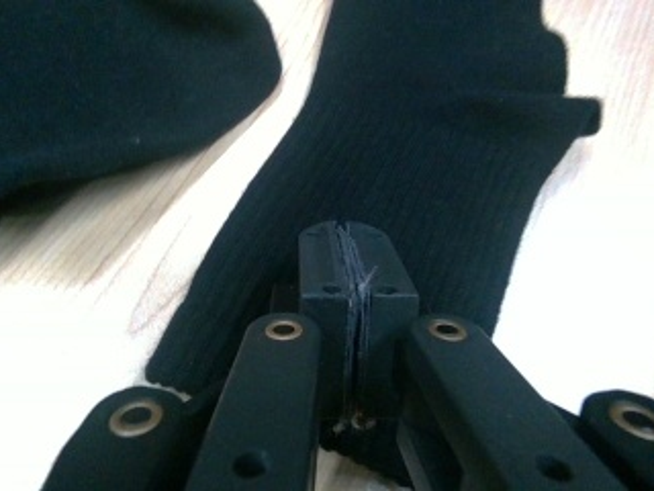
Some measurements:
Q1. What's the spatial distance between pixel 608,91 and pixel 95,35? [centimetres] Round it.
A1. That's roughly 18 cm.

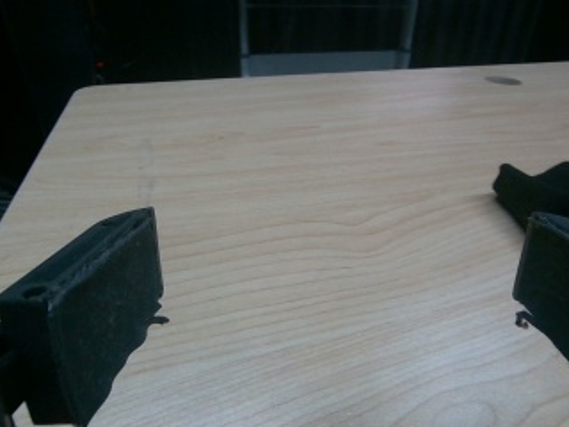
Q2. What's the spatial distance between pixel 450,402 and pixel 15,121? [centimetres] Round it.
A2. That's roughly 143 cm.

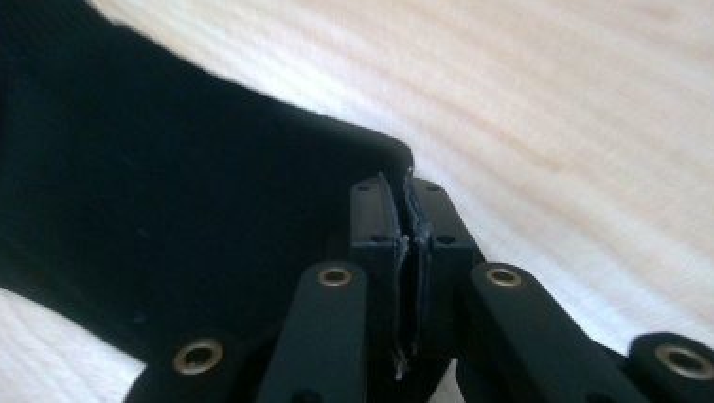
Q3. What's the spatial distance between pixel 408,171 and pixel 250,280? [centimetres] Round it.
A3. That's roughly 6 cm.

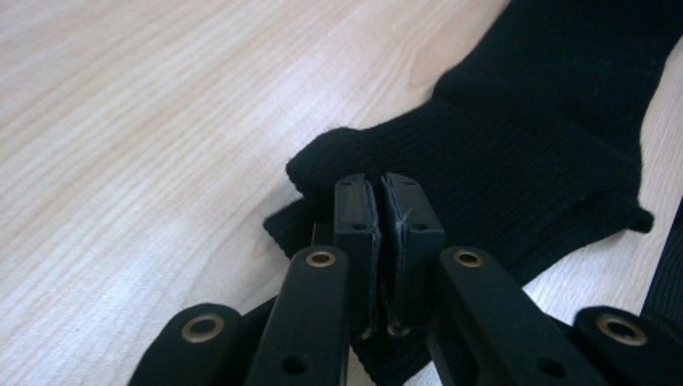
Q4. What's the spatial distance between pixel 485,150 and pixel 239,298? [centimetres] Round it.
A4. That's roughly 11 cm.

